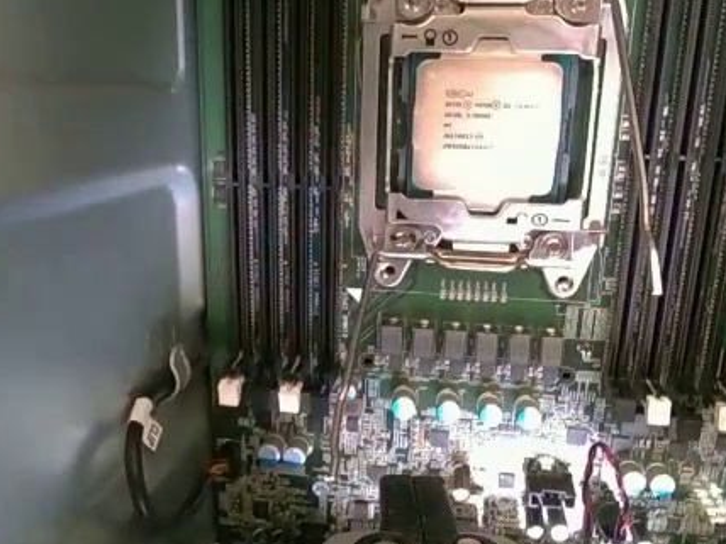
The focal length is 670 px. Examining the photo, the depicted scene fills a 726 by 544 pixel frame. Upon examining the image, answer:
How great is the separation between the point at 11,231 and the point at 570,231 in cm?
15.0

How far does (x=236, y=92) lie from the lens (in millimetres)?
209

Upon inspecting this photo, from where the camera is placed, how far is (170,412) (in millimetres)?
212

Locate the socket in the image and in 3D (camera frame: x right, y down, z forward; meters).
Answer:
(496, 2), at (0.037, -0.076, 0.190)

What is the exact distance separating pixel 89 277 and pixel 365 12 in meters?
0.11

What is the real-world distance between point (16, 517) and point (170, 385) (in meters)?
0.08

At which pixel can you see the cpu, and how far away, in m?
(485, 134), 0.197 m

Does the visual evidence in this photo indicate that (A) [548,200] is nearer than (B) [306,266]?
Yes

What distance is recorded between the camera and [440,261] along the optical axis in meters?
0.21

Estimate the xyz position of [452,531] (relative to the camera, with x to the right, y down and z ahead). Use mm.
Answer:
(16, 48, 121)

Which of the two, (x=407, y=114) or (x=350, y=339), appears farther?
(x=350, y=339)

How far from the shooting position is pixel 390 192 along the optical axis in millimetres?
208

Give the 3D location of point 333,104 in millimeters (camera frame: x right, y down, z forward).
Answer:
(-9, -51, 204)

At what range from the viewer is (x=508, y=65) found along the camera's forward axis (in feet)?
0.63

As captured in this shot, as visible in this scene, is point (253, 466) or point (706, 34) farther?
point (253, 466)

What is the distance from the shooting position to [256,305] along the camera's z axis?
0.745 feet

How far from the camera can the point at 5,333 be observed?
13.7 cm

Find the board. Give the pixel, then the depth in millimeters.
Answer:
[497, 321], 217 millimeters

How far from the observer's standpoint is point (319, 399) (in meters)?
0.22

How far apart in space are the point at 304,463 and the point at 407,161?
0.11 m
